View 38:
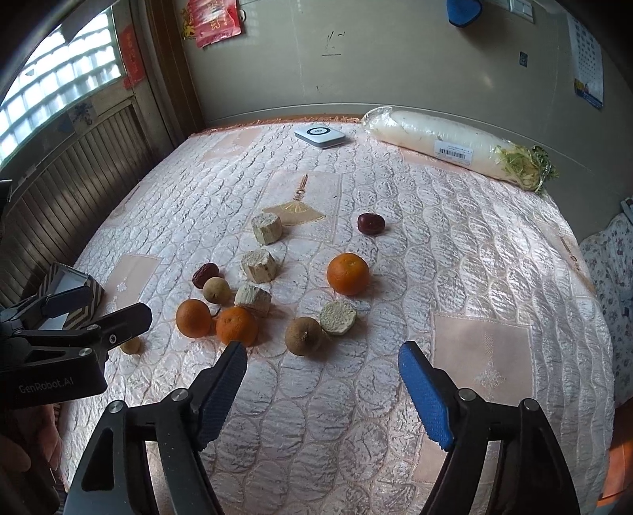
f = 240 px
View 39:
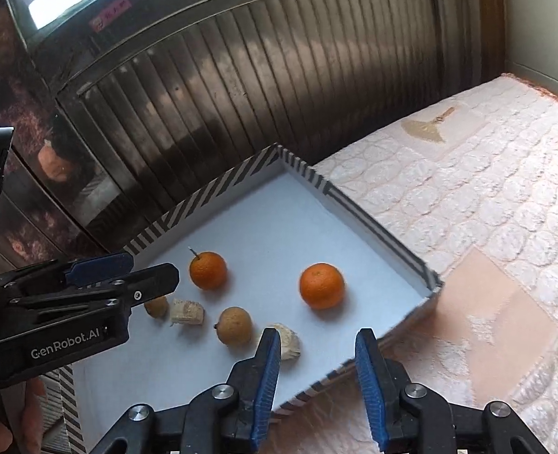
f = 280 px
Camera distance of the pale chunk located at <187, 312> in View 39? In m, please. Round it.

0.20

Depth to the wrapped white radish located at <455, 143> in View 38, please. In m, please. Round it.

0.27

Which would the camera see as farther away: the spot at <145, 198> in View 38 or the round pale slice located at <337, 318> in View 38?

spot at <145, 198> in View 38

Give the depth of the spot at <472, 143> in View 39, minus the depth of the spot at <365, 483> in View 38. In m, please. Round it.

0.15

